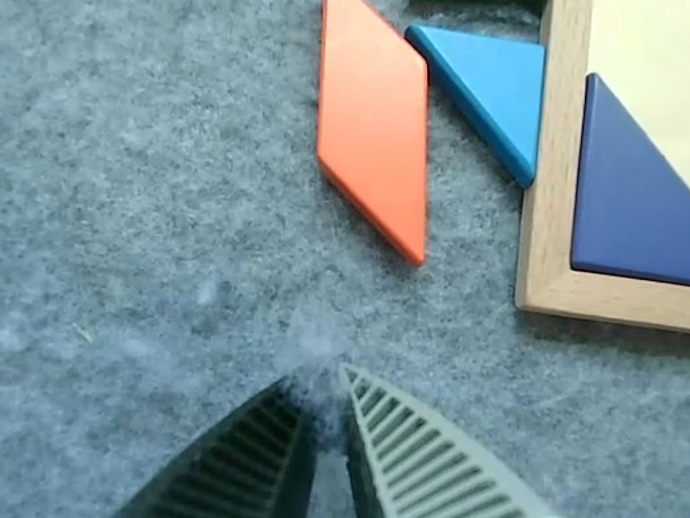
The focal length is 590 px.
The actual distance between the spot at pixel (613, 360) and the spot at pixel (322, 260) is close to 0.072 m.
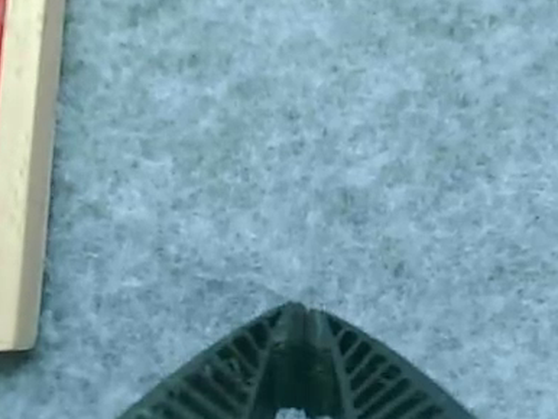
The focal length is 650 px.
The actual distance between the spot at pixel (247, 51) and the spot at pixel (521, 250) is close to 0.077 m.
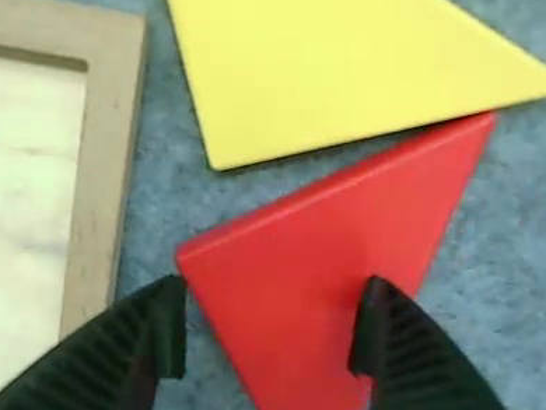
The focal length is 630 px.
The actual distance between the spot at pixel (352, 95) and the spot at pixel (269, 392) is close to 0.064 m.
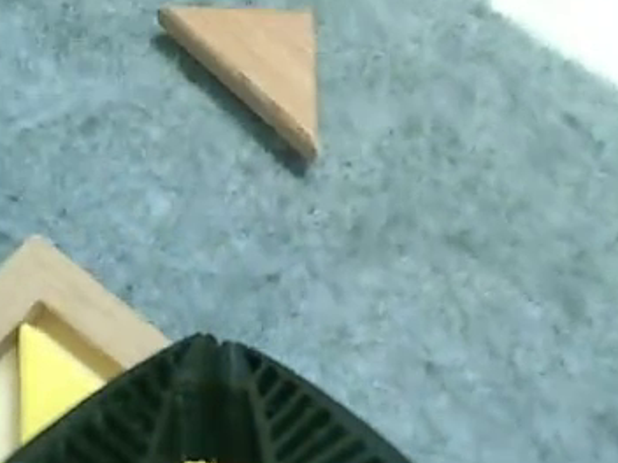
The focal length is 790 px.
The actual distance between the spot at pixel (445, 407) and the spot at pixel (534, 216) is close to 0.048 m.
